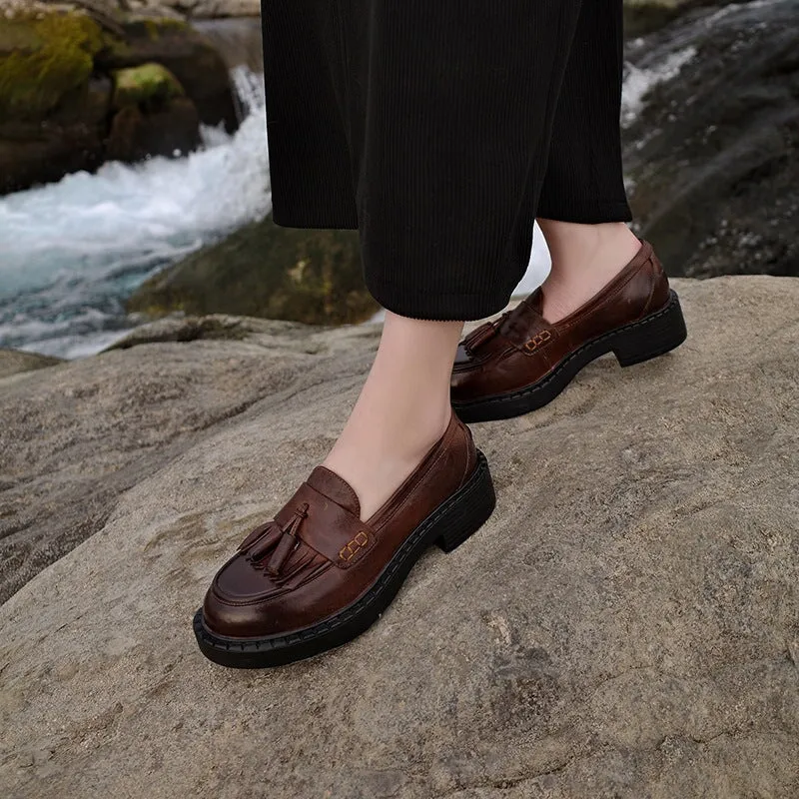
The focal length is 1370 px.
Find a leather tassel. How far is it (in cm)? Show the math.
Position in the image: (287, 542)
Opposite edges: (270, 575), (306, 502)
Apparent size = sqrt((306 - 270)^2 + (575 - 502)^2) = 81 px
Actual size: about 5.7 cm
Depth = focal length * actual size / apparent size = 1370 * 5.7 / 81 = 96.4 cm
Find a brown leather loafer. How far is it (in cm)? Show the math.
Position in the image: (338, 558)
Opposite edges: (203, 648), (484, 462)
Apparent size = sqrt((484 - 203)^2 + (648 - 462)^2) = 337 px
Actual size: about 23.8 cm
Depth = focal length * actual size / apparent size = 1370 * 23.8 / 337 = 96.8 cm
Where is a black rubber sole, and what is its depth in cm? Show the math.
Position in the image: (377, 597)
Opposite edges: (233, 666), (493, 498)
Apparent size = sqrt((493 - 233)^2 + (666 - 498)^2) = 310 px
Actual size: about 22.0 cm
Depth = focal length * actual size / apparent size = 1370 * 22.0 / 310 = 97.2 cm
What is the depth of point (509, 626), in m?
0.94
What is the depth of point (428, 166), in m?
0.87
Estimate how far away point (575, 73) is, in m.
1.11
